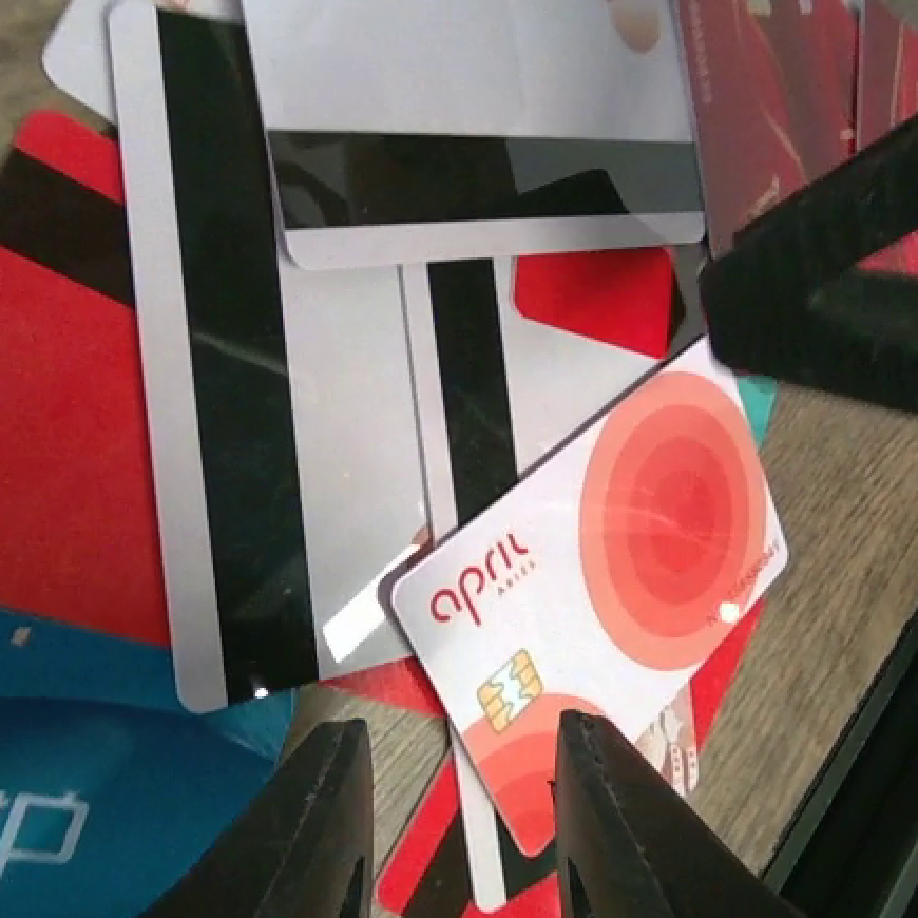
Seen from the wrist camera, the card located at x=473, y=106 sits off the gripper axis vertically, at 6.9 cm up.
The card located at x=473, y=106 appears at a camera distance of 12.5 cm.
